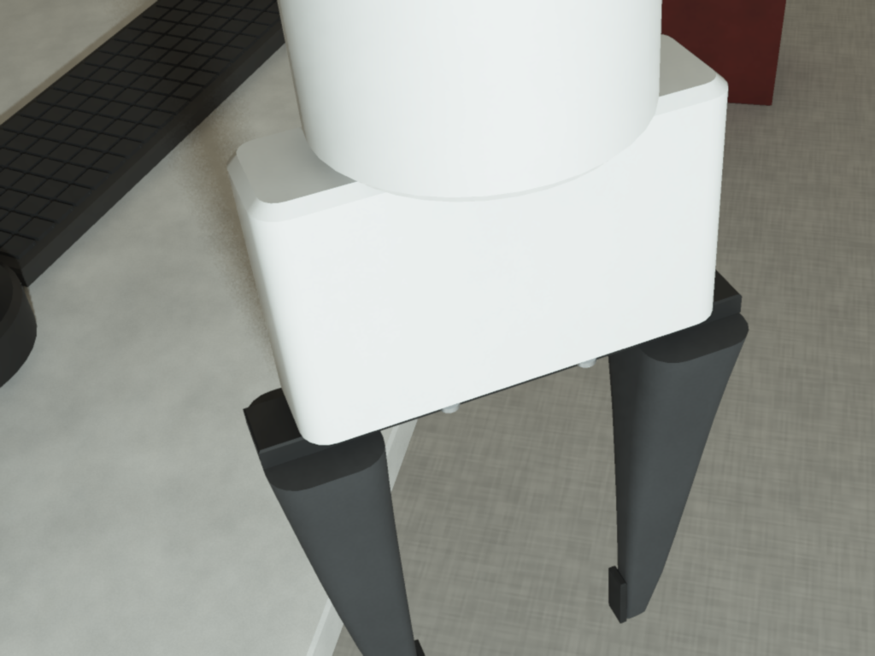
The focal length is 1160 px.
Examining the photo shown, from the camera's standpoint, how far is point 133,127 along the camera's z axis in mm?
815

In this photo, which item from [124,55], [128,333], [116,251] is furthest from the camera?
[124,55]

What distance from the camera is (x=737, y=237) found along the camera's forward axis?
5.479ft

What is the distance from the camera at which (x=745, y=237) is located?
1669mm

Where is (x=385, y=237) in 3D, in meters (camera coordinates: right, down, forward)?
(-0.010, -0.018, 0.223)

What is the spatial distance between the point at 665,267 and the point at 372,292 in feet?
0.22

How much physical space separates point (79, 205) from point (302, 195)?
57.9 cm

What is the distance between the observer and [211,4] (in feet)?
3.09

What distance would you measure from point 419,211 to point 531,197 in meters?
0.02

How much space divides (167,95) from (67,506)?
36.7 cm

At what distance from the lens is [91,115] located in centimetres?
82.8

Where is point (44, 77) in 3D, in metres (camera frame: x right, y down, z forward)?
(-0.308, -0.197, 0.909)

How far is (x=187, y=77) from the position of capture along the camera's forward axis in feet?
2.82

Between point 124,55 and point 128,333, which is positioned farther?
point 124,55

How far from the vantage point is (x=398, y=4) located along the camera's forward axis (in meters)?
0.18

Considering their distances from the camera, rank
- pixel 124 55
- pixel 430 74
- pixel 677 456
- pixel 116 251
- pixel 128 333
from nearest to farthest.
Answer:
pixel 430 74, pixel 677 456, pixel 128 333, pixel 116 251, pixel 124 55

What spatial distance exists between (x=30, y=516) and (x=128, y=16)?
53.3cm

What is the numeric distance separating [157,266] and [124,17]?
1.137 feet

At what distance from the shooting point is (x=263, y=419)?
0.859 ft

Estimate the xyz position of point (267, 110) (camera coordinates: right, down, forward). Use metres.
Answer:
(-0.125, -0.159, 0.847)

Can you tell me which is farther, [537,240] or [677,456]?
[677,456]

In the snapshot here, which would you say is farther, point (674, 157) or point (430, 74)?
point (674, 157)

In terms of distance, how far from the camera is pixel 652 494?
1.028ft
